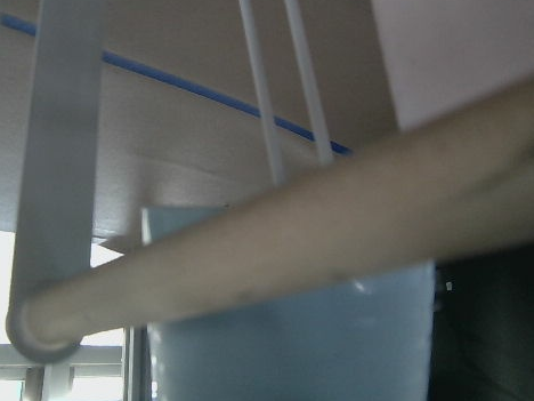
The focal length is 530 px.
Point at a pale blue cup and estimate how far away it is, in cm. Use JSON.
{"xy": [288, 331], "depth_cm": 10.3}
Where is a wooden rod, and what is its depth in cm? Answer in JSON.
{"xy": [329, 240], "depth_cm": 6.1}
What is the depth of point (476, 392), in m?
0.473
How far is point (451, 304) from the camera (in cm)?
52.2
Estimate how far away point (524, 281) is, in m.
0.456
